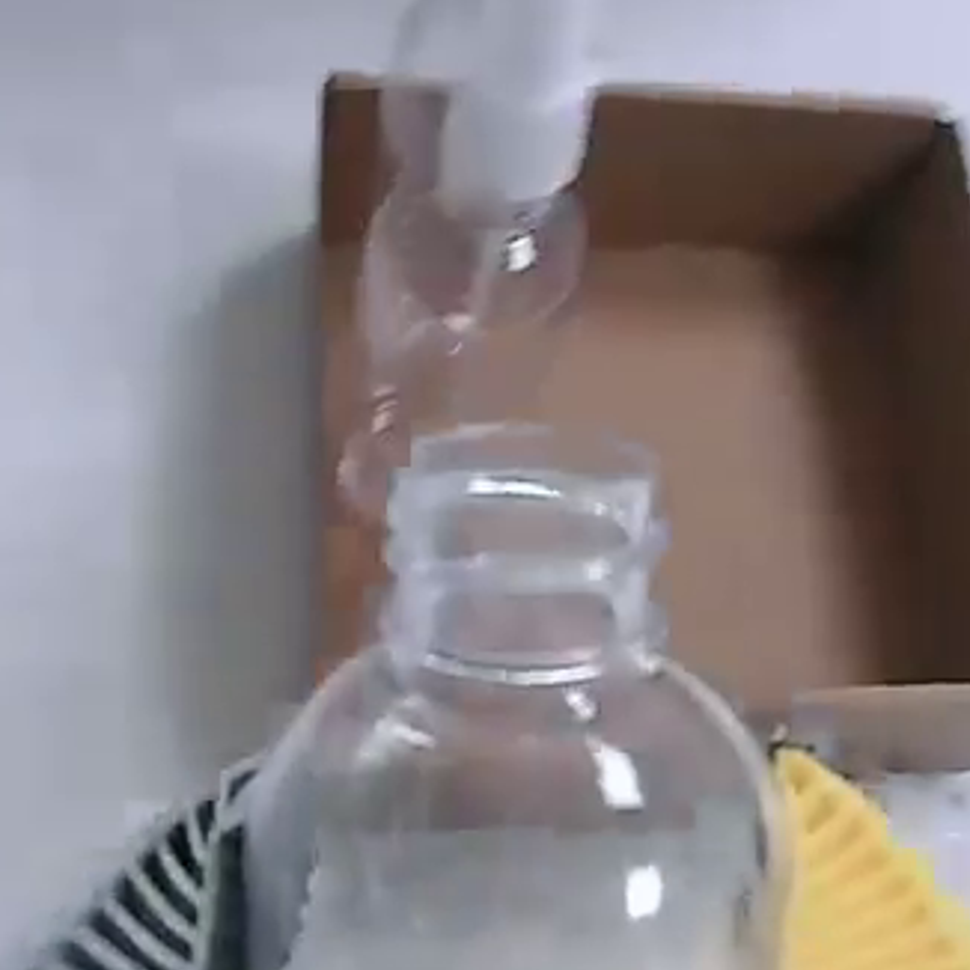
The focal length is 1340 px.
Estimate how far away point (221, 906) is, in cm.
10.6
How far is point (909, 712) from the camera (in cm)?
26.7
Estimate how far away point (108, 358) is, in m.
0.328
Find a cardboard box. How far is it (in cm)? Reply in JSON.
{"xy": [792, 331], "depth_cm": 35.7}
